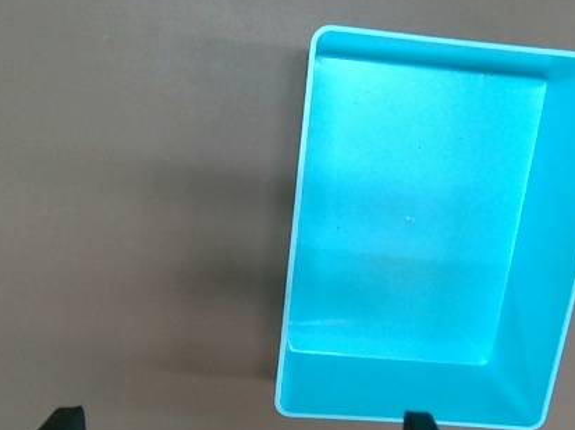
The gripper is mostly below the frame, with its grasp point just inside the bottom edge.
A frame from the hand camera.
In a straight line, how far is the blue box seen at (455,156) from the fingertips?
roughly 41.2 cm
